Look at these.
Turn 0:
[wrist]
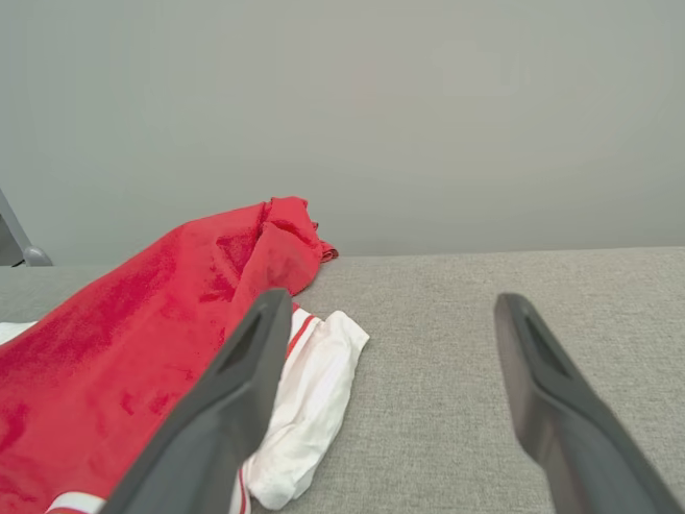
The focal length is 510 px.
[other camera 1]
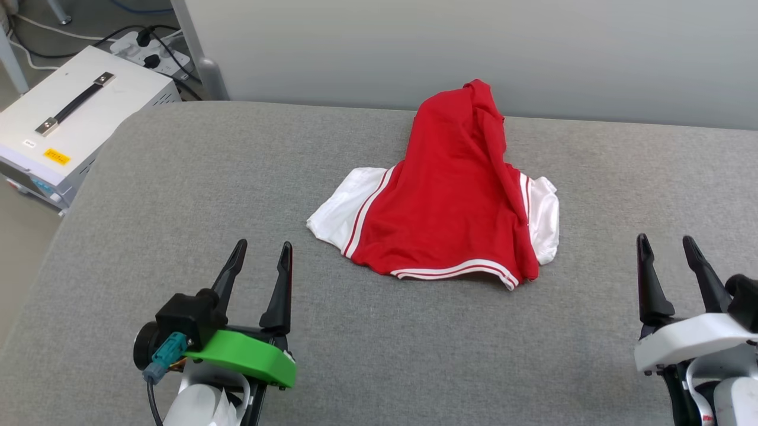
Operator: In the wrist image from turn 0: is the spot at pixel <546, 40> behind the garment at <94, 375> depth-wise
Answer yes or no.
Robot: yes
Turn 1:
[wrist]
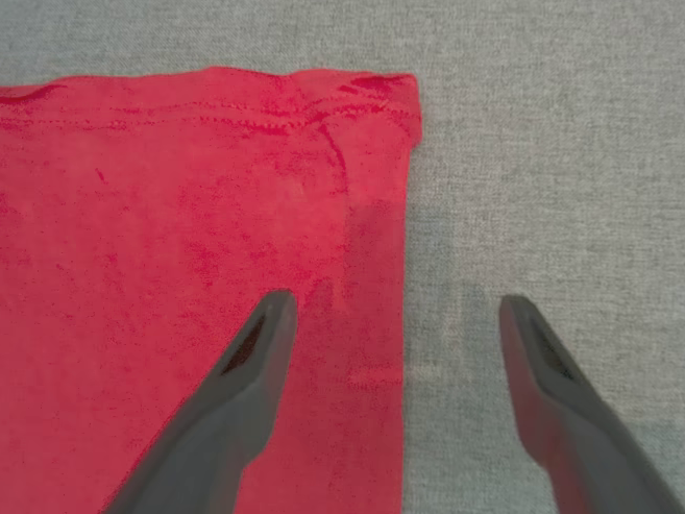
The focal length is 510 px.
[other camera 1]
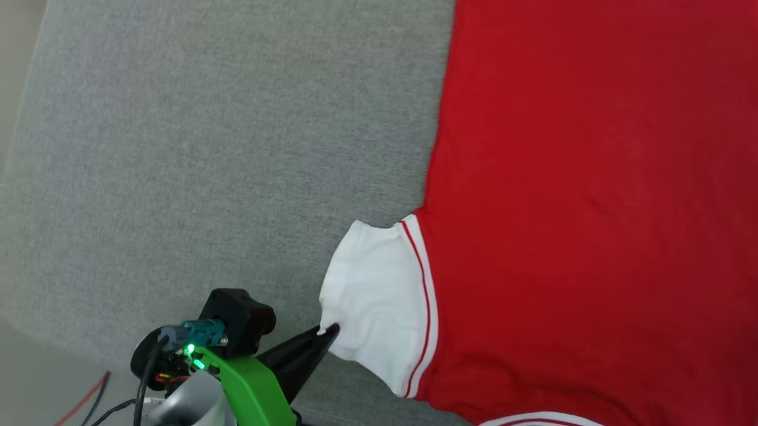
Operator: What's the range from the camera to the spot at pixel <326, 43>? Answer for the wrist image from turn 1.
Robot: 15.2 cm
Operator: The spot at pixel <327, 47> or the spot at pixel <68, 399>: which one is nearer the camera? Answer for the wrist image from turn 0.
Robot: the spot at pixel <68, 399>
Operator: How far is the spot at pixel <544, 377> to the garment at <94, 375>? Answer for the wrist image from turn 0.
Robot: 28.5 cm
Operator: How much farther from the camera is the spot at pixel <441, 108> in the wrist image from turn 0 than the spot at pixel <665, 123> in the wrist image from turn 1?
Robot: 37.4 cm
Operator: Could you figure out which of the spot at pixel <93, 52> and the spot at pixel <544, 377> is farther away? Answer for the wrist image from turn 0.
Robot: the spot at pixel <93, 52>
